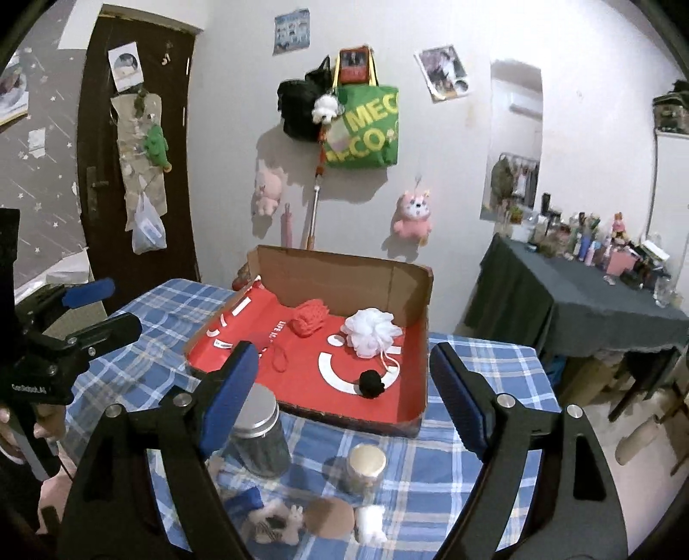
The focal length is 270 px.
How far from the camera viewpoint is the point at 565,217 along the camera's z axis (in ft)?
3.344

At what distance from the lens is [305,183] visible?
132.1 cm

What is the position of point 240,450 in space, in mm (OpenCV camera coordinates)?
(-103, 178, 211)

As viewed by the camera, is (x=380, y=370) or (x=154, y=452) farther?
(x=380, y=370)

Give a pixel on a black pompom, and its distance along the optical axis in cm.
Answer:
[371, 384], 35.7 cm

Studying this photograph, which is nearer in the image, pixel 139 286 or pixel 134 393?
pixel 134 393

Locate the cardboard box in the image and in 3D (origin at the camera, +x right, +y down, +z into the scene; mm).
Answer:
(345, 276), at (6, 3, 517)

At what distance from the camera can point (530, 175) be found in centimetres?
100.6

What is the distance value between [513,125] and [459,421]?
1389mm

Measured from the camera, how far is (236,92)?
1175 millimetres

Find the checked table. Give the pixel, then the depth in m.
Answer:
(446,459), 0.263 m

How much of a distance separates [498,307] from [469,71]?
1.112 meters

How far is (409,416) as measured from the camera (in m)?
0.317

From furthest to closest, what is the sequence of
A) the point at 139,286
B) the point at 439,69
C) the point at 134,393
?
the point at 139,286 > the point at 439,69 > the point at 134,393

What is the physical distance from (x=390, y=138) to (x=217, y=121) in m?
1.057

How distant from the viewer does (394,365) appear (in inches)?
16.96

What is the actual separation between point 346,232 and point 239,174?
2.352 feet

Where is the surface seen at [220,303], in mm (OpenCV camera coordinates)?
(-287, 68, 579)

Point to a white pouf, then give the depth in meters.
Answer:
(371,330), 0.446 meters

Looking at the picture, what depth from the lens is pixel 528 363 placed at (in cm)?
40.3

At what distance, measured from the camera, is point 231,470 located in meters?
0.239
